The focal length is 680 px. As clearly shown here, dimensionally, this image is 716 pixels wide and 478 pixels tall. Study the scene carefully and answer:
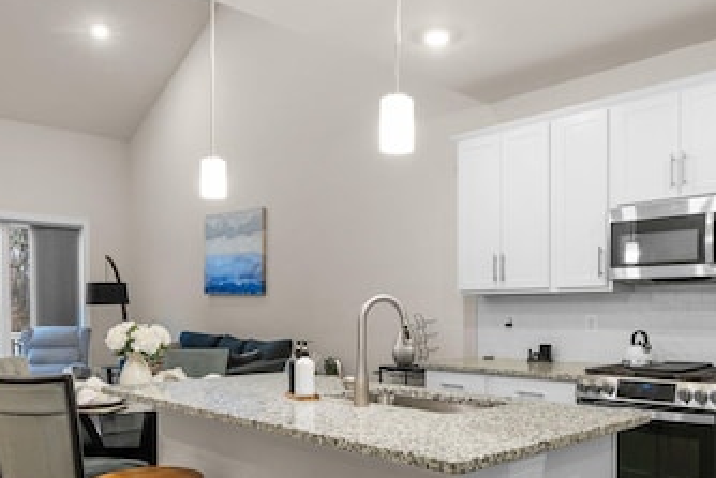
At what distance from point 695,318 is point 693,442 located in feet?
3.00

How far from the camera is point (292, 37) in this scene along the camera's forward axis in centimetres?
660

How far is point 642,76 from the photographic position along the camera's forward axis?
12.9 feet

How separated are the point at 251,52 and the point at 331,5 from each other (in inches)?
149

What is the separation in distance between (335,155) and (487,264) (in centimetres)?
222

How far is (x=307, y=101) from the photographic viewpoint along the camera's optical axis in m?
6.40

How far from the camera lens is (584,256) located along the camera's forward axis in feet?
12.4

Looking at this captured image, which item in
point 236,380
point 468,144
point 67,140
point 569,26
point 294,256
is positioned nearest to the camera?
point 236,380

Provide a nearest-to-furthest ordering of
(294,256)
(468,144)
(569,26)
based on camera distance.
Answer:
(569,26) < (468,144) < (294,256)

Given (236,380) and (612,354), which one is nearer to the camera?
(236,380)

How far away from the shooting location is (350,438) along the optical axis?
1.65m

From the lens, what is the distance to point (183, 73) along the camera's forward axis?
8183mm

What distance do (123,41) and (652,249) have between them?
20.5ft

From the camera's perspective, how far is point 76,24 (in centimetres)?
732

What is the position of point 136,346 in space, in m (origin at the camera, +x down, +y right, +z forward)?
(0.59, -1.19, 3.76)

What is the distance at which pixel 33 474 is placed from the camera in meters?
3.12

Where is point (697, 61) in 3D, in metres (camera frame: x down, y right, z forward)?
(-0.97, 1.87, 3.72)

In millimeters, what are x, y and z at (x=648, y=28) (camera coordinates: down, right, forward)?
(-1106, 1553, 3643)

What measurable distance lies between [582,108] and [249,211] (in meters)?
4.01

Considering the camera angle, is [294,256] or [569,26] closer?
[569,26]

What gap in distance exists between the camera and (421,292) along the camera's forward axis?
5076 mm

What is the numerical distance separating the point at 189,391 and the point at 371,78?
145 inches

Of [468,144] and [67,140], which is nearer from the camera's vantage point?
[468,144]
